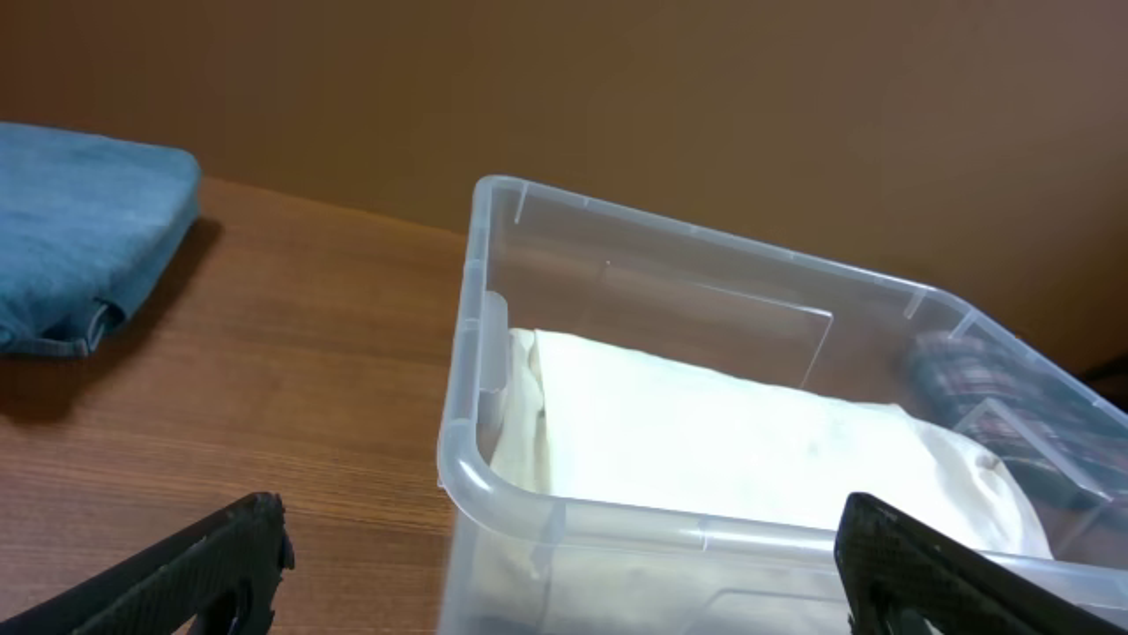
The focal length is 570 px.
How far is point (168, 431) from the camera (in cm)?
29.6
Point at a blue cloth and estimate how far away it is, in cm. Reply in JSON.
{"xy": [99, 209], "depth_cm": 36.7}
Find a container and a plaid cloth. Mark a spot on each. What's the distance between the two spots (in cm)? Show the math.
Container: pixel (621, 276), depth ~ 40.8 cm
Plaid cloth: pixel (964, 371), depth ~ 42.2 cm
Gap in the image plane ~ 26.7 cm
Depth gap = 42.2 - 40.8 = 1.4 cm
Distance = sqrt(gap in the image plane**2 + depth gap**2) = sqrt(26.7**2 + 1.4**2) = 26.7 cm
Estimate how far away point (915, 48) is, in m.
0.54
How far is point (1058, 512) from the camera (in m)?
0.34
